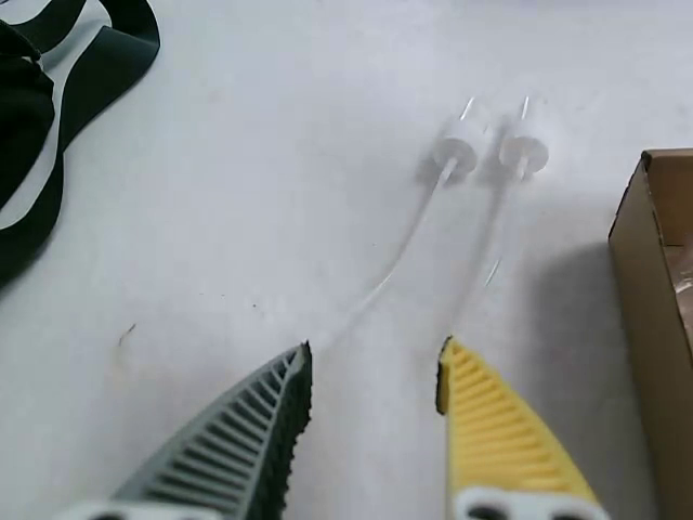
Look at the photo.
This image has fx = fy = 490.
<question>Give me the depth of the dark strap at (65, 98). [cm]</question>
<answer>~32.4 cm.</answer>
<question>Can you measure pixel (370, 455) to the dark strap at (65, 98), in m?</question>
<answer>~0.299 m.</answer>
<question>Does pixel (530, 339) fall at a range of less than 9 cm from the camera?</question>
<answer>No.</answer>
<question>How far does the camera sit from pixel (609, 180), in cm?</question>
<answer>~25.0 cm.</answer>
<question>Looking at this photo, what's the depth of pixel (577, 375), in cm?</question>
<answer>~19.6 cm.</answer>
